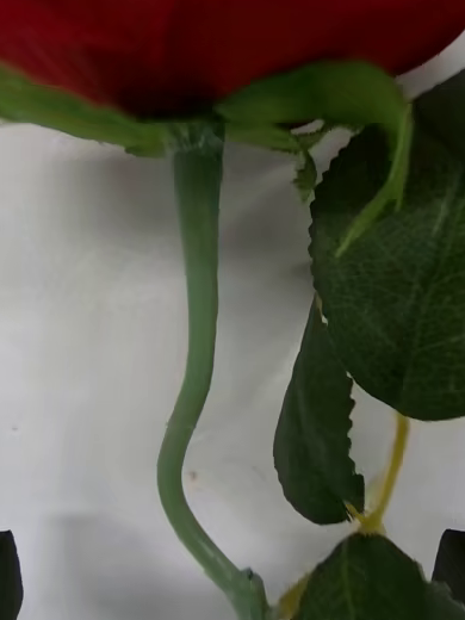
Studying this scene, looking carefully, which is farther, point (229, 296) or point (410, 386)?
point (229, 296)

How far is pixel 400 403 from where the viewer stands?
0.213ft

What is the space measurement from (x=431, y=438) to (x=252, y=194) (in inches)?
2.87

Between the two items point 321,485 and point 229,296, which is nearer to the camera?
point 321,485

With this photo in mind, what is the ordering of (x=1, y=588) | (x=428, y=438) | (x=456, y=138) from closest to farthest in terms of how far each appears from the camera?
(x=456, y=138) < (x=1, y=588) < (x=428, y=438)

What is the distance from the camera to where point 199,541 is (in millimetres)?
120

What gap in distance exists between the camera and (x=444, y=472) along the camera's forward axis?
116mm

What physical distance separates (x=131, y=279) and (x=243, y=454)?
5.1cm

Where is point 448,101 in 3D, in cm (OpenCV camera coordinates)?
(3.0, -2.8, 6.4)

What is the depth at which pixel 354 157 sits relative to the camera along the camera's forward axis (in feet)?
0.246

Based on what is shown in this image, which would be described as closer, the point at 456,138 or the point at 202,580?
the point at 456,138

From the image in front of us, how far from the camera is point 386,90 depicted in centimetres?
7.2

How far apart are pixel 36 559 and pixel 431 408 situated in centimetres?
11.1

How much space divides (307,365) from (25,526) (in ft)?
0.299

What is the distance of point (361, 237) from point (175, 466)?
7.7 cm

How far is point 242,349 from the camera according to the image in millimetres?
112

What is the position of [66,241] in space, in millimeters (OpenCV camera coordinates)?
(-39, -16, 108)

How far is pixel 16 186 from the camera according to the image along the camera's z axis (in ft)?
0.349

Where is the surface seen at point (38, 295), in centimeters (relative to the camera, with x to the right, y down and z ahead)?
(-4.6, -0.4, 11.0)

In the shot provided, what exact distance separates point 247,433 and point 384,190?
0.070 meters

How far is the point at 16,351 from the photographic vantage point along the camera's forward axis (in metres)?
0.112

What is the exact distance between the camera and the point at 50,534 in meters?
0.120

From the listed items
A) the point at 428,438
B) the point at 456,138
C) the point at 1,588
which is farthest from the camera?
the point at 428,438
